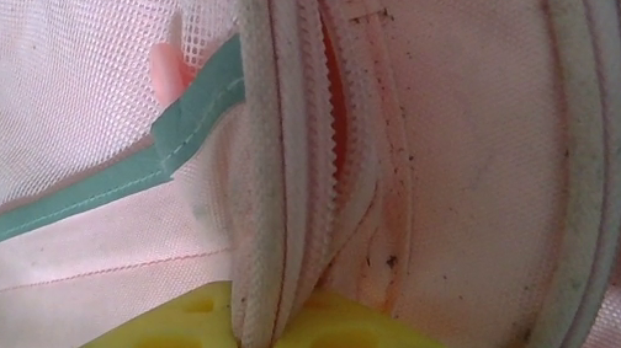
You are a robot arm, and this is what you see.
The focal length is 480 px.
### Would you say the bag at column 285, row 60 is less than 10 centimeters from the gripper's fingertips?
yes

